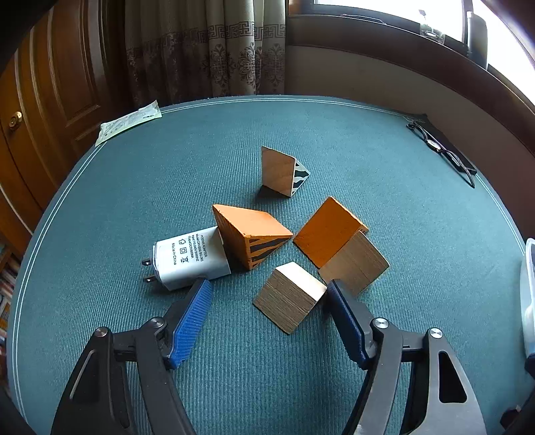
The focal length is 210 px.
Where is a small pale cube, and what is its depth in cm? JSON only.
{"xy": [291, 294], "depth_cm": 10.5}
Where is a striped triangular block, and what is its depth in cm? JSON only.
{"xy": [284, 172], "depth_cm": 15.6}
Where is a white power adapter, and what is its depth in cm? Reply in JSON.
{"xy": [187, 260], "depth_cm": 11.1}
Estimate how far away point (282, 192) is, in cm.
17.4
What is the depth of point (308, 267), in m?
0.13
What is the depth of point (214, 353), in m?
0.10
